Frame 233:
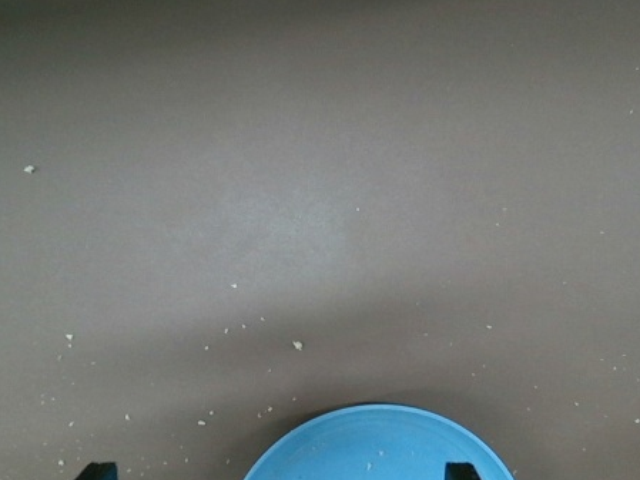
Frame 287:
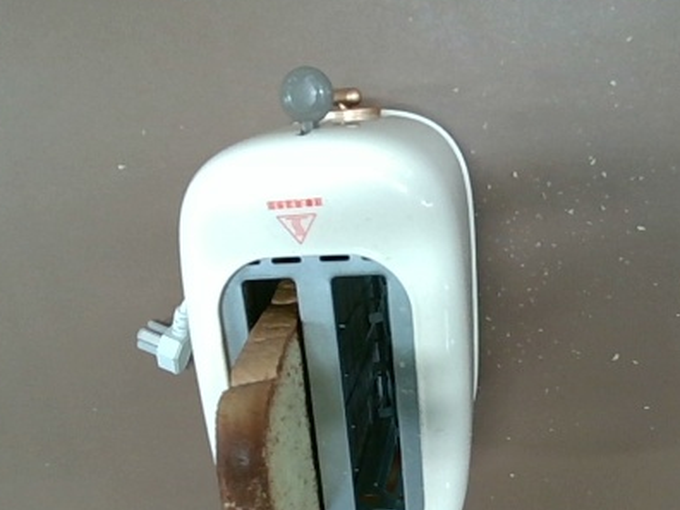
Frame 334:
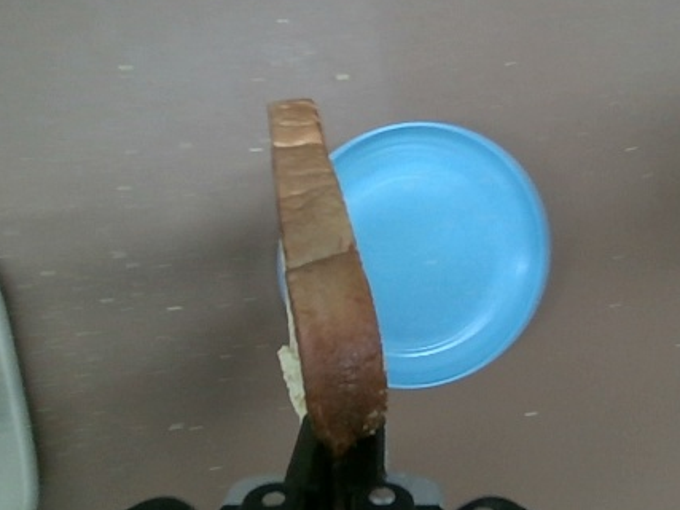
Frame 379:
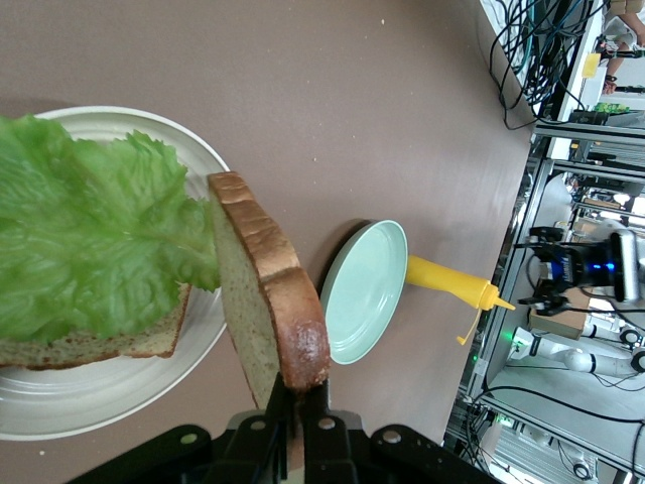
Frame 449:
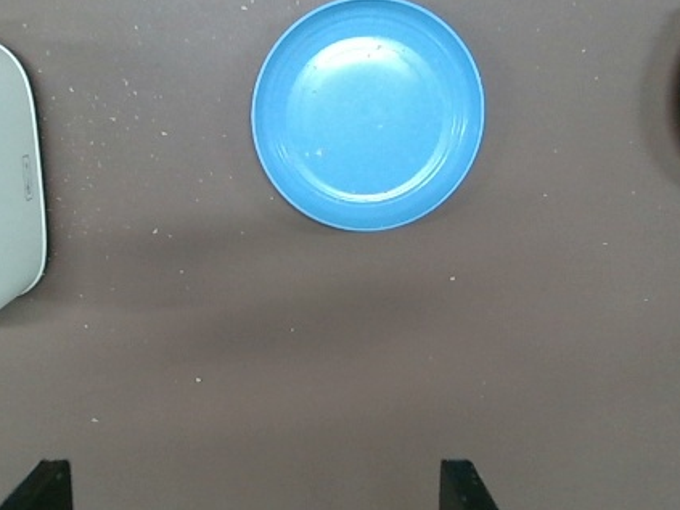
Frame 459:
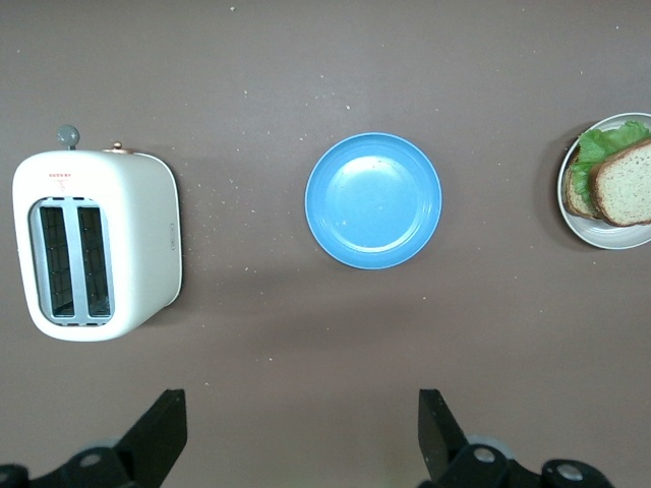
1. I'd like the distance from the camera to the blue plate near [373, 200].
590 millimetres
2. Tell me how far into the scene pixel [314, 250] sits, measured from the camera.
610 millimetres
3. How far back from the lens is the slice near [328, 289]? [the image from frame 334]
137 millimetres
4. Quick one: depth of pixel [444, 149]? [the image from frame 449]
556 millimetres
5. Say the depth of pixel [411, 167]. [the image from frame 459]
577 millimetres
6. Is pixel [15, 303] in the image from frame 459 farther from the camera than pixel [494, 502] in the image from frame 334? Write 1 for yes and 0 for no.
1
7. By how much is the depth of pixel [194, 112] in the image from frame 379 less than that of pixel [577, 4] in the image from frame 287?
120 millimetres
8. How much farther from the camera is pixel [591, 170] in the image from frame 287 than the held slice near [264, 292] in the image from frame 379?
281 millimetres
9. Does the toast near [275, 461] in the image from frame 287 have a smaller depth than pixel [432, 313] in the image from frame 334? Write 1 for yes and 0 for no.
1
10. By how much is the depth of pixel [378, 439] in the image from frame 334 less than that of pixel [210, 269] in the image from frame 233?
215 millimetres
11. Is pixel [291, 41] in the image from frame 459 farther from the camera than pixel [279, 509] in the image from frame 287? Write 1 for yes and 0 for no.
1
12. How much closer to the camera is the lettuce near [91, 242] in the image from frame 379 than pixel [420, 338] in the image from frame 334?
279 millimetres
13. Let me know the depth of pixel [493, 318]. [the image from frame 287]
450 millimetres
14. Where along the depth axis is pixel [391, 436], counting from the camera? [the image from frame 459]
667 millimetres
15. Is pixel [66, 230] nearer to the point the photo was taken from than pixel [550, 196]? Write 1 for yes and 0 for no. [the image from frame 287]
0
